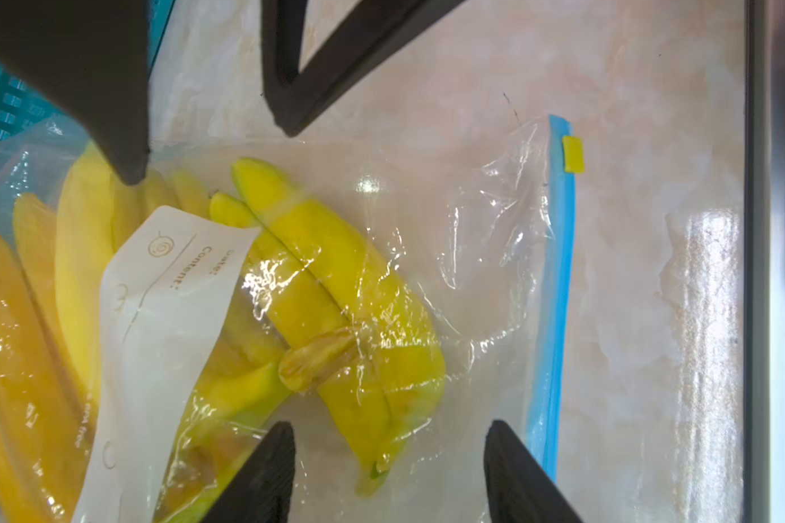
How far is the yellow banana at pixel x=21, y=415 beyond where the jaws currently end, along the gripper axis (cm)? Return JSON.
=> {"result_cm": 4.2}
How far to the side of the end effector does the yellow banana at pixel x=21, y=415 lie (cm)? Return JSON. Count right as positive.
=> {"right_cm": -15.1}
